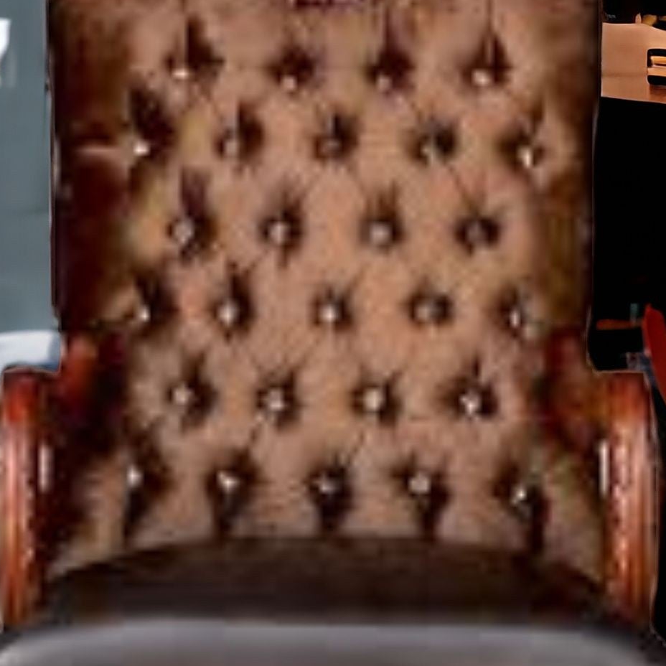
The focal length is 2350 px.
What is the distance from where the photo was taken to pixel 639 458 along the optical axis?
265 centimetres

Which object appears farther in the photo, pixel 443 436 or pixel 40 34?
pixel 40 34

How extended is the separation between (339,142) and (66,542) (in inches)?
23.5

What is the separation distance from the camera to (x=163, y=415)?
9.48ft

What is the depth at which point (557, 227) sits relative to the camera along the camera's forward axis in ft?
9.50

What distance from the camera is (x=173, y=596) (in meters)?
2.49

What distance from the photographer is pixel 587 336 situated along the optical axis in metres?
2.92

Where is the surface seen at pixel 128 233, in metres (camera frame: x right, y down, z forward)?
(-0.25, -0.12, 2.91)

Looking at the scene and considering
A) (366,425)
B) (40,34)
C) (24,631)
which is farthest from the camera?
(40,34)

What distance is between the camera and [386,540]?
9.04 ft

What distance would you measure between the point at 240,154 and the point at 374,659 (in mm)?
767

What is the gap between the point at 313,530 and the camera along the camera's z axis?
2.89 m

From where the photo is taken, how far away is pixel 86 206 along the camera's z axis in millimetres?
2903

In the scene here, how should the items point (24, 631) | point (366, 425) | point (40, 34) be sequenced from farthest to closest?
1. point (40, 34)
2. point (366, 425)
3. point (24, 631)

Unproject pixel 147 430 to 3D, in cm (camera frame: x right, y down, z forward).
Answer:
(-23, 12, 289)

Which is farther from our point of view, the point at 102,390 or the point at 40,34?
the point at 40,34

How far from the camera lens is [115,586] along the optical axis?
2.52 metres

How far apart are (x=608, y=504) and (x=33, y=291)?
235 centimetres

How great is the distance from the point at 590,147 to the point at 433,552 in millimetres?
562

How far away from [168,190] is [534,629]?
2.62ft

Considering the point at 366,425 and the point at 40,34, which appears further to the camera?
the point at 40,34

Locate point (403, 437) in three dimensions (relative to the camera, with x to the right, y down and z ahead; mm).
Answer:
(87, 129, 2901)

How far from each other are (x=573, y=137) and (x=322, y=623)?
773 mm
